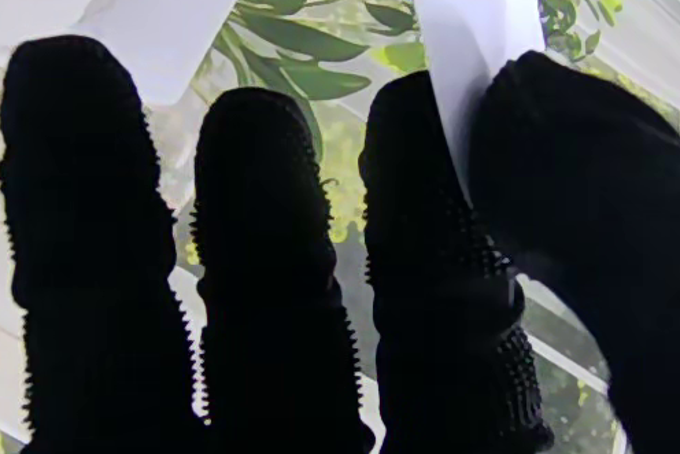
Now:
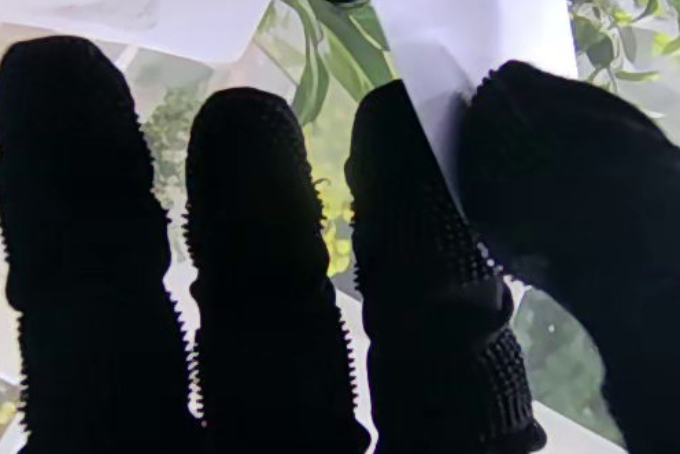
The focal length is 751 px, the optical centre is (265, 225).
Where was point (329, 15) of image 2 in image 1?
[260, 65]
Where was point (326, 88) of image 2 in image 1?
hidden
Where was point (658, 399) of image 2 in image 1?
on the gripper
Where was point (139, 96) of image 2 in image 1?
hidden
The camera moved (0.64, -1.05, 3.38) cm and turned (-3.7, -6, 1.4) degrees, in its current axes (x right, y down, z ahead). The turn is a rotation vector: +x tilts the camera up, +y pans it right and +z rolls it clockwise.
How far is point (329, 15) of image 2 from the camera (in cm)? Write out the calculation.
In image 1: (260, 65)
Lens distortion: small
Corrected for the turn = (260, 65) rotated by (3.7, 6, -1.4) degrees = (335, 12)
Disparity in x = 335 - 329 = 6 px, too small to triangulate
Depth by eye ≈ 52.5 cm
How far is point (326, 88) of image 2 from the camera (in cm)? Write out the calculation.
In image 1: hidden, so can't triangulate
Depth by eye ≈ 50.5 cm
